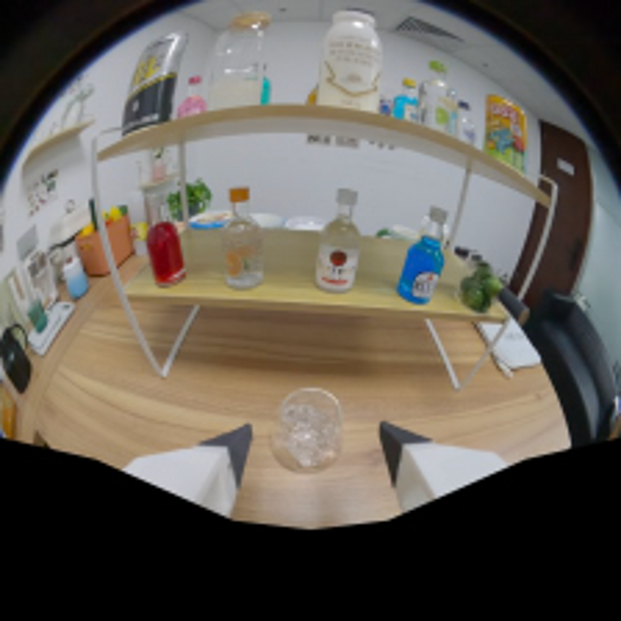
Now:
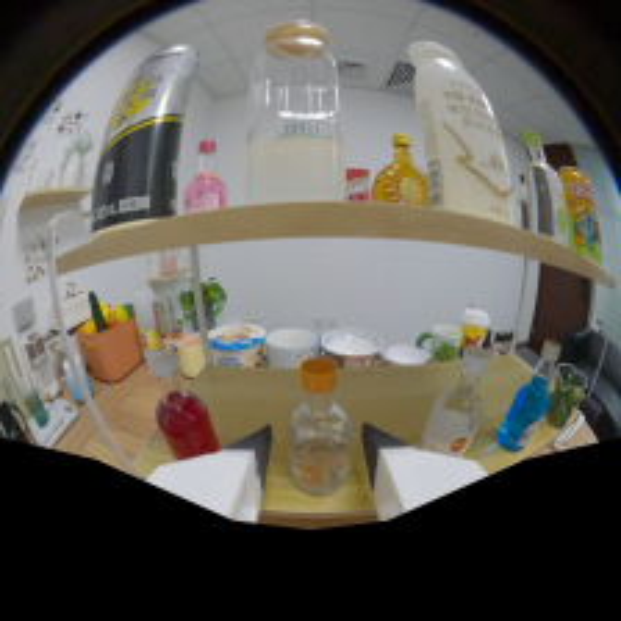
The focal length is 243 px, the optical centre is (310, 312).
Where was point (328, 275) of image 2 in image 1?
[314, 179]
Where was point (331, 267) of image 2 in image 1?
[317, 171]
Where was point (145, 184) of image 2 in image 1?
[155, 108]
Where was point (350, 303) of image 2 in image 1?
[333, 207]
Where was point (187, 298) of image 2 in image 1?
[175, 198]
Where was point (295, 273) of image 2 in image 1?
[281, 175]
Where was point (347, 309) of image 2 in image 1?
[330, 212]
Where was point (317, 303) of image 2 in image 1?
[301, 204]
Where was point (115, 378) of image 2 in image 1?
[108, 270]
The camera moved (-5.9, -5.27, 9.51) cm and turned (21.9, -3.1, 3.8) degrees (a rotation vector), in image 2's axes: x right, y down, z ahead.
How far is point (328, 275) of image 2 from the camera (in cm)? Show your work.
Match in image 1: (314, 179)
Lens distortion: too large to triangulate
Estimated depth: about 193.2 cm
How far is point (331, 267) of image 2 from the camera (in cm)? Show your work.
Match in image 1: (317, 171)
Lens distortion: too large to triangulate
Estimated depth: about 191.3 cm
